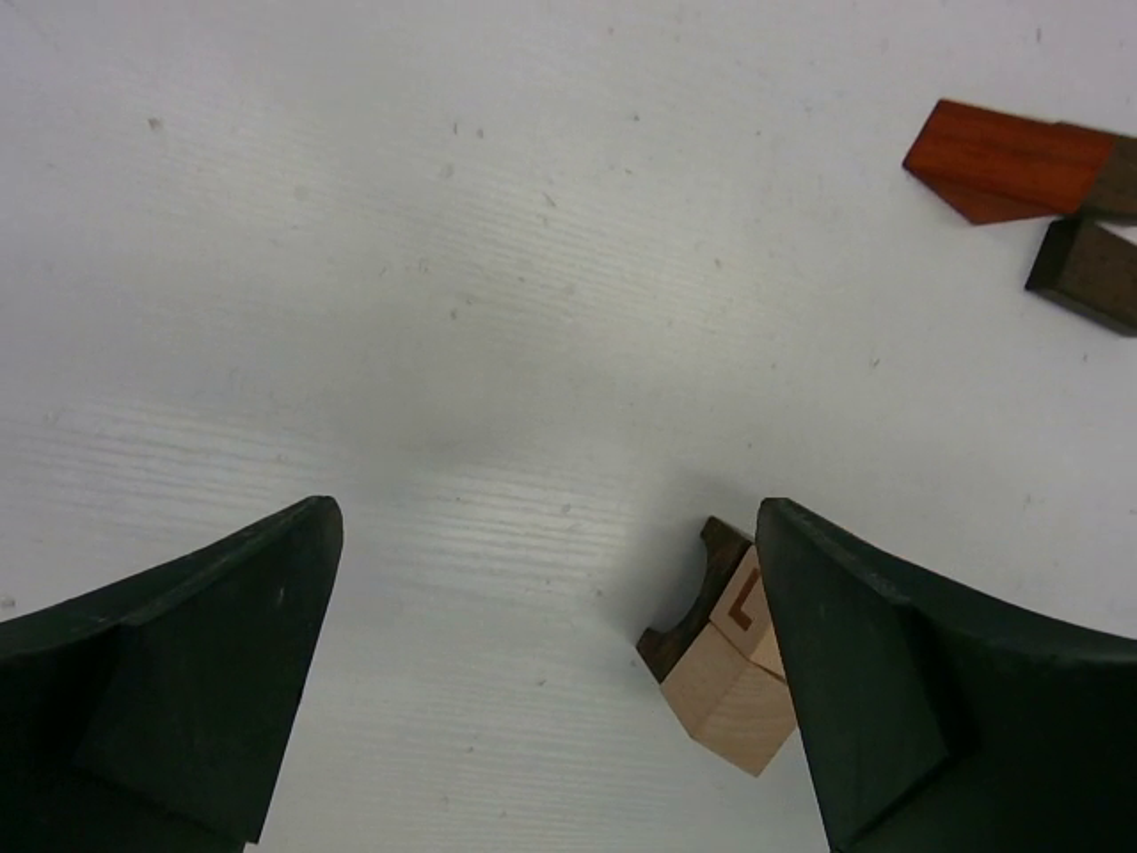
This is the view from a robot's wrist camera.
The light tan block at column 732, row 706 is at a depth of 212 mm.
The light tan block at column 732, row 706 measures 40 mm across.
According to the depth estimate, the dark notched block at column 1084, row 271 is 268 mm from the camera.
